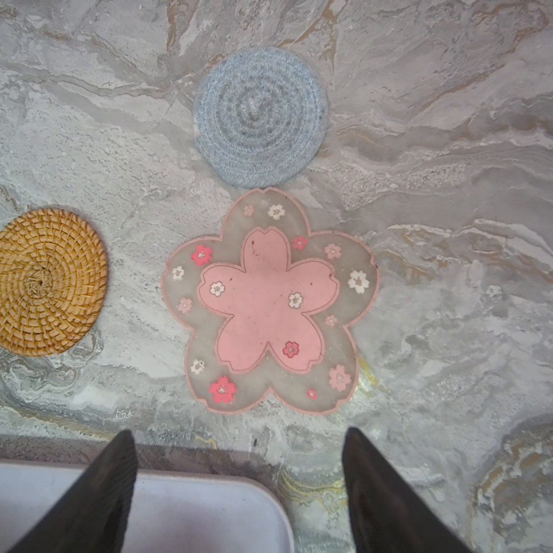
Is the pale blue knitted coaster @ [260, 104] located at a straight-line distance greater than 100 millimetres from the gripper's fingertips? Yep.
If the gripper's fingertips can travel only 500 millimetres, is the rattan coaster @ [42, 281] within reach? Yep.
